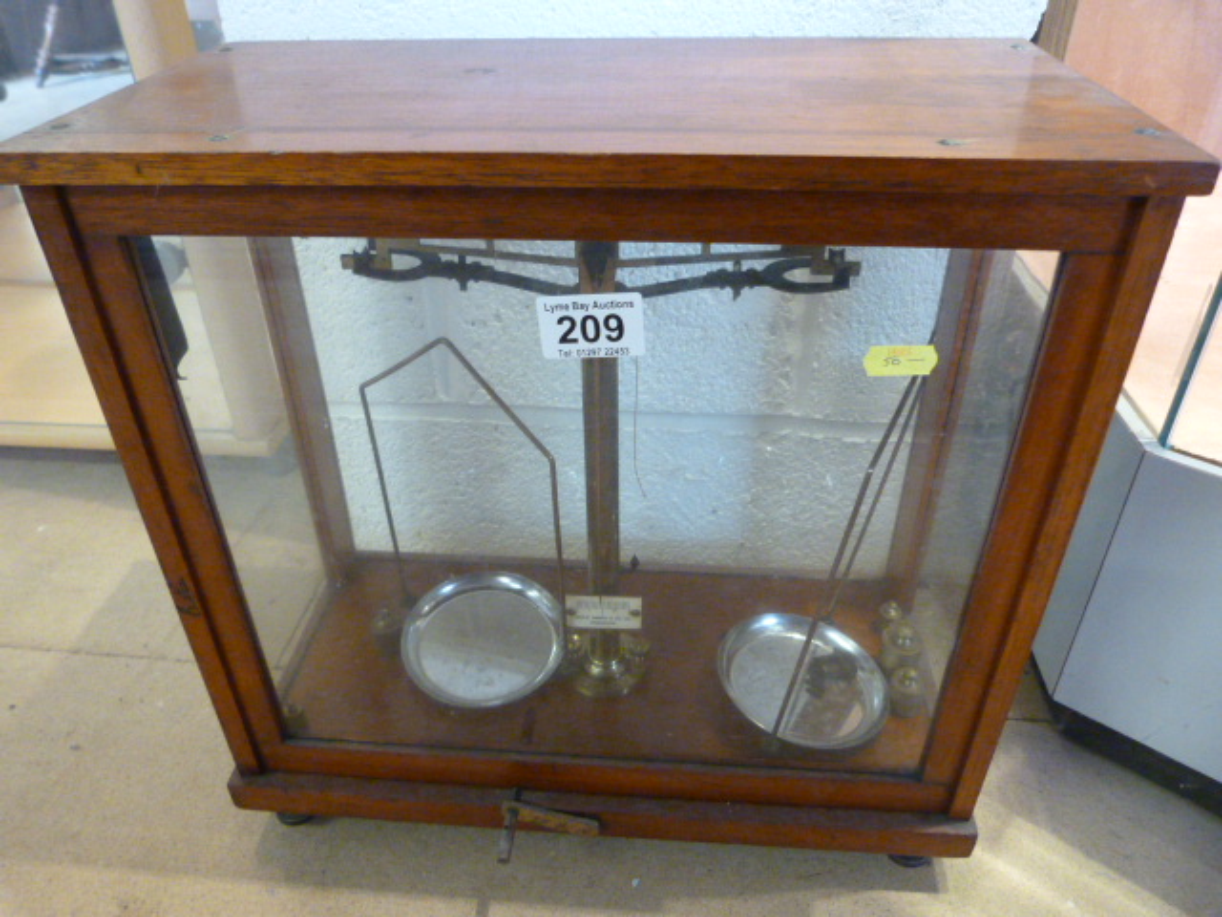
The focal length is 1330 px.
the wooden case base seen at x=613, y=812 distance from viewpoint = 0.566 m
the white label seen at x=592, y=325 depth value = 0.477 m
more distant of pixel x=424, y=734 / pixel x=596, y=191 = Pixel x=424, y=734
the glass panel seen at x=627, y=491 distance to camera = 0.562 m
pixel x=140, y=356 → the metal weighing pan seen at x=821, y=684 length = 0.318 m
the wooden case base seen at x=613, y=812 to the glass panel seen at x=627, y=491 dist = 0.137 m
